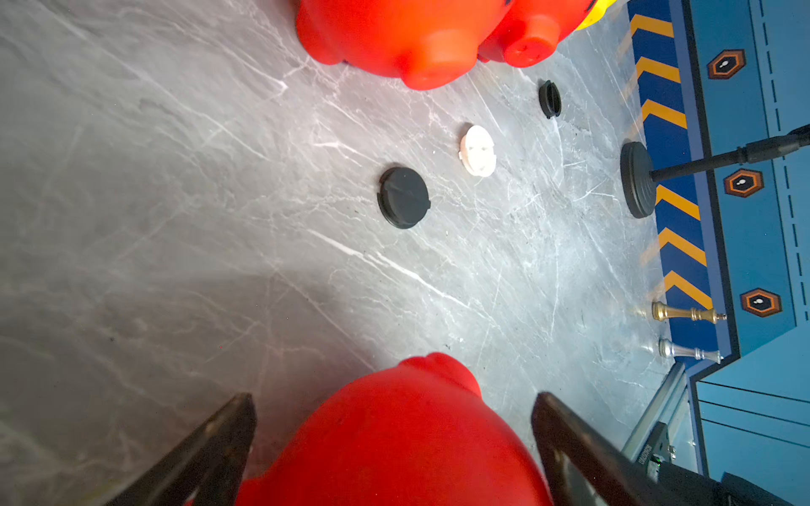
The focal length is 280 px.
left/right shift for the red piggy bank @ (414, 41) (inches; positive means right) = +0.3
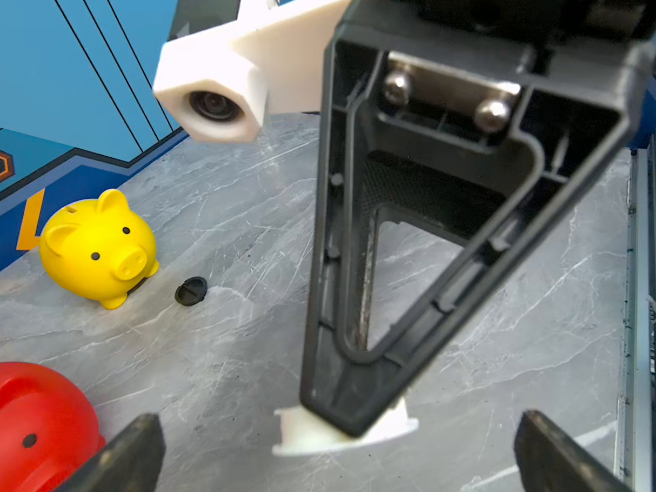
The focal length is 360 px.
left/right shift for the yellow piggy bank @ (98, 248) (inches; count right as positive) = -9.6
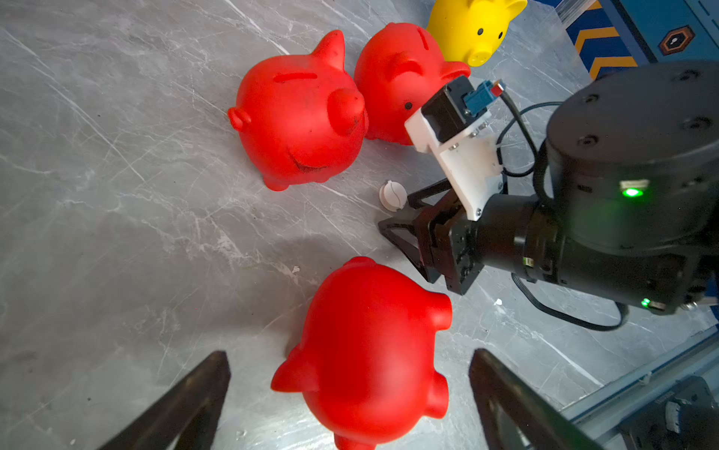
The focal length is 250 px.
left/right shift for the glossy red plastic piggy bank @ (403, 71) (inches; positive means right) = +1.9
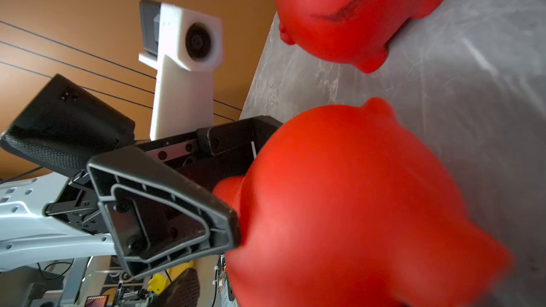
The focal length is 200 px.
left/right shift for the red plastic piggy bank @ (361, 238) (inches; use signs: + is right) = +1.0
